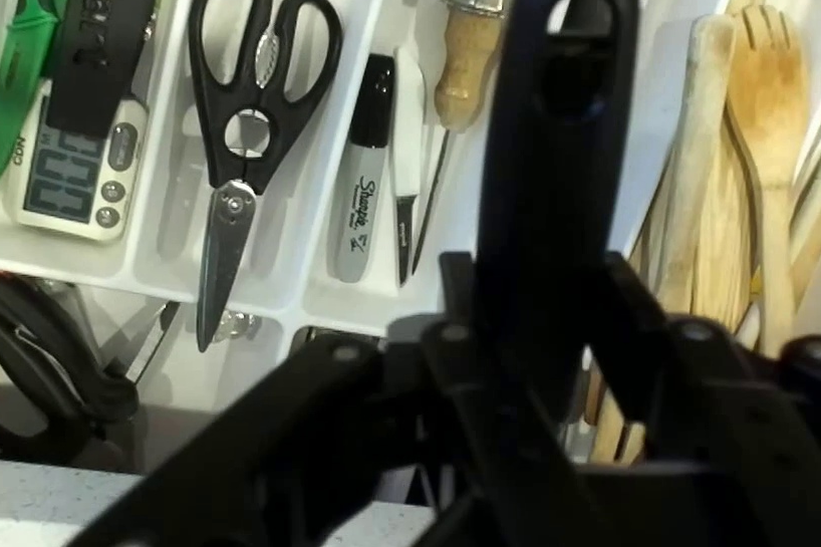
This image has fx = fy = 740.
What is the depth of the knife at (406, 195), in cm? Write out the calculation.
Actual size: about 14.2 cm
Edges: (404, 284), (410, 47)
Size in the image = sqrt((410 - 404)^2 + (284 - 47)^2) = 237 px
Depth = focal length * actual size / size in the image = 740 * 14.2 / 237 = 44.3 cm
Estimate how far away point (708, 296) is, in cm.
45.3
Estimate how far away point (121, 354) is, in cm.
43.7
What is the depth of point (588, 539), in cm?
7.4
